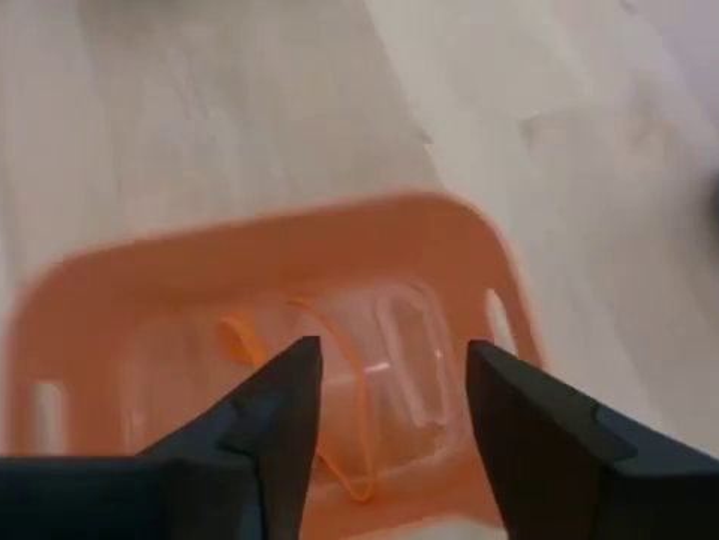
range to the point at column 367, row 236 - 17.2cm.
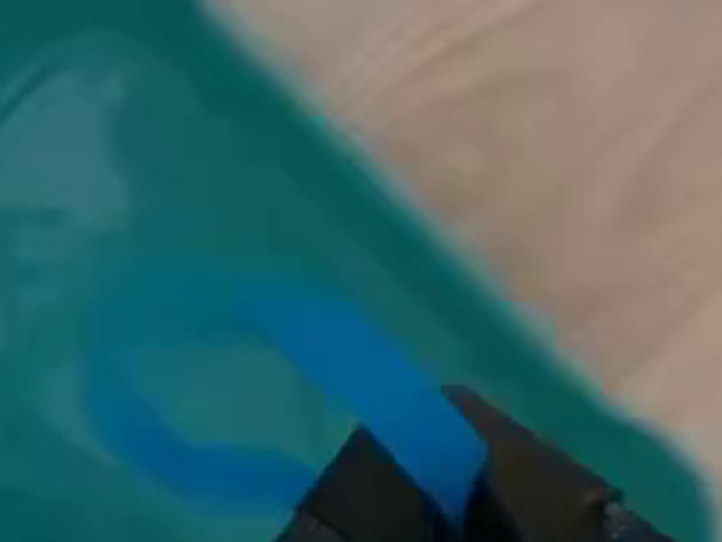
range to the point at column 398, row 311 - 18.9cm.
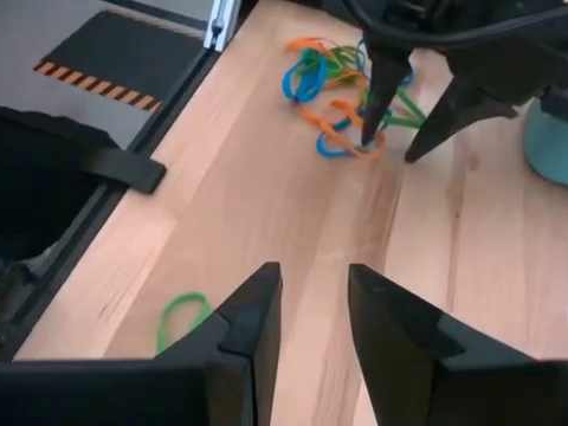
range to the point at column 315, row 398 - 20.6cm.
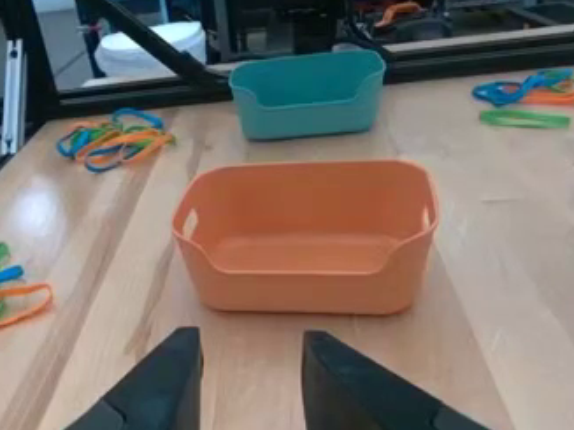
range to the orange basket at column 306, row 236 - 41.7cm.
